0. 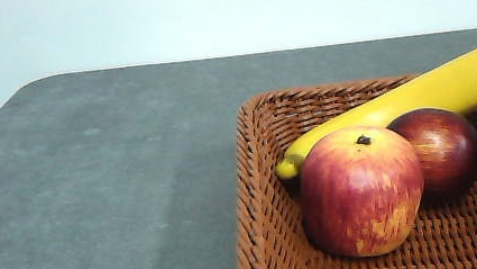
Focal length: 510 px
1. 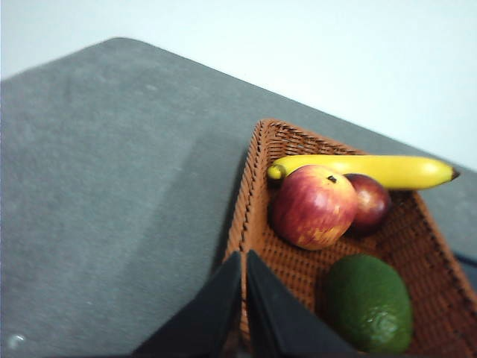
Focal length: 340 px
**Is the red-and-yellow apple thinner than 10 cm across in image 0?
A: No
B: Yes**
B: Yes

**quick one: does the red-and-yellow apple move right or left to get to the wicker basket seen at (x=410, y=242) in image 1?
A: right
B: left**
A: right

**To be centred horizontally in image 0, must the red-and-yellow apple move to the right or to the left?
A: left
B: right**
A: left

